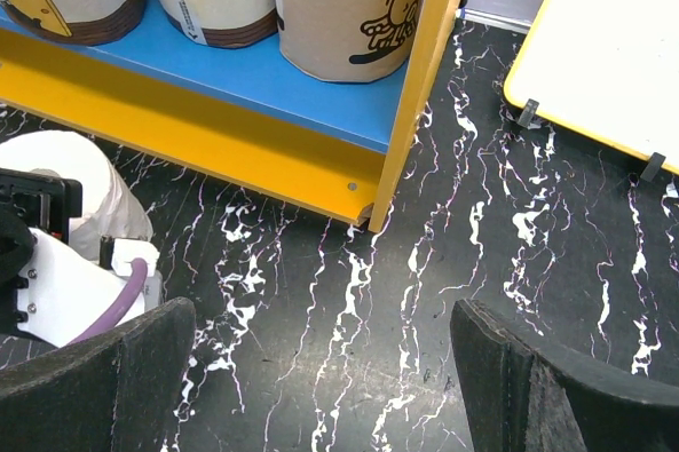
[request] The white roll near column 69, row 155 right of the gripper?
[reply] no
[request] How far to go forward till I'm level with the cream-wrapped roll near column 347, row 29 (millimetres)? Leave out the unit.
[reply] 223
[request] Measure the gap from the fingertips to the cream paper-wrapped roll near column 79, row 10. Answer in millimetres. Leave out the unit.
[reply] 307
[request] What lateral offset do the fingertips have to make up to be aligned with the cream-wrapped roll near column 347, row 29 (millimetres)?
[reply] right: 12
